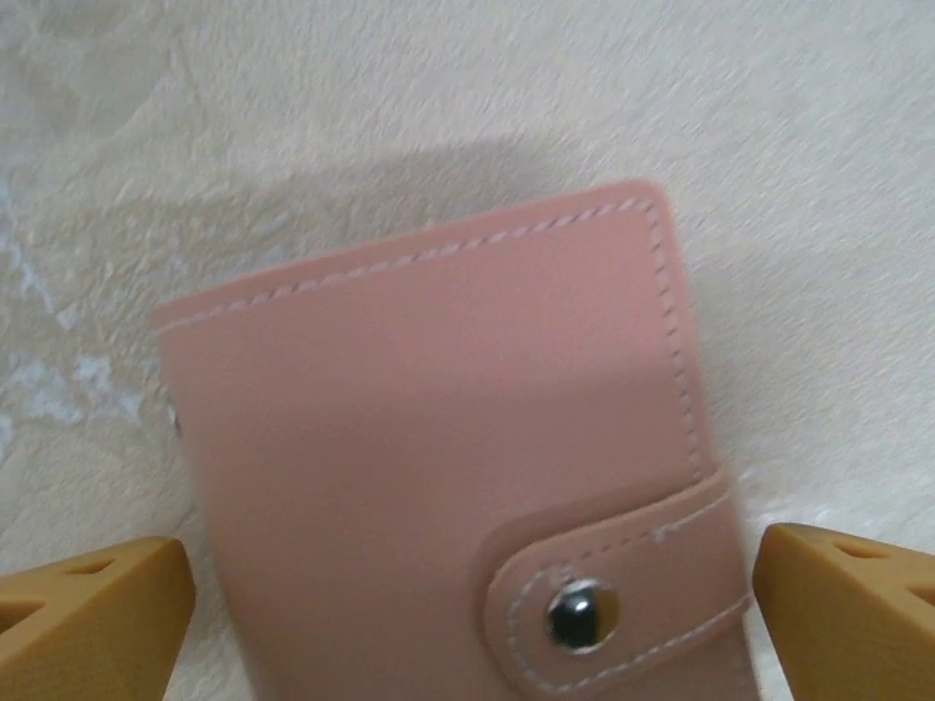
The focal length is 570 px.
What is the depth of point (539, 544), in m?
0.071
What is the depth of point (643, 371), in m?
0.076
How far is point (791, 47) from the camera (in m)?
0.099
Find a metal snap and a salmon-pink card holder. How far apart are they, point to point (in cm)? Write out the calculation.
Metal snap: at (582, 615), depth ≈ 7.1 cm
Salmon-pink card holder: at (439, 453), depth ≈ 7.2 cm
Offset across the image ≈ 2.7 cm
Depth offset = 7.2 - 7.1 = 0.1 cm
Straight-line distance = sqrt(offset across the image^2 + depth offset^2) = sqrt(2.7^2 + 0.1^2) = 2.7 cm
